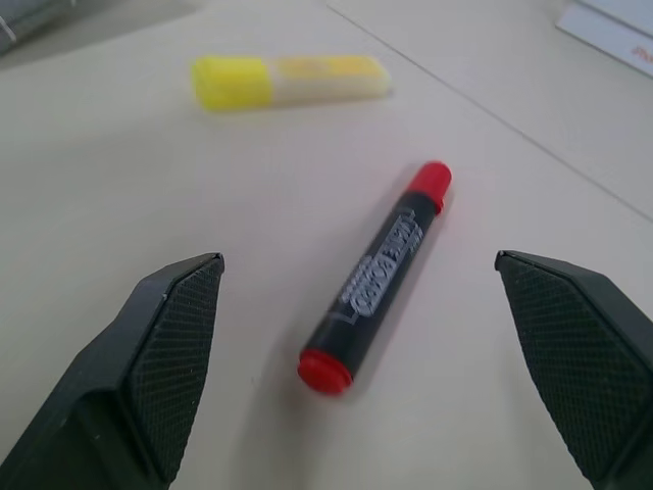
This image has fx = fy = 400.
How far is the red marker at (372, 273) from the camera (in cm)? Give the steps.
Real size ≈ 1.8 cm
Endpoints: (355, 264), (399, 287)
Size in the image = sqrt((399 - 355)^2 + (287 - 264)^2) = 50 px
Depth = focal length * real size / size in the image = 400 * 1.8 / 50 = 14.4 cm
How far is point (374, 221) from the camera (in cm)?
17.8
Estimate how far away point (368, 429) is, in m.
0.120
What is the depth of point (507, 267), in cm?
9.9
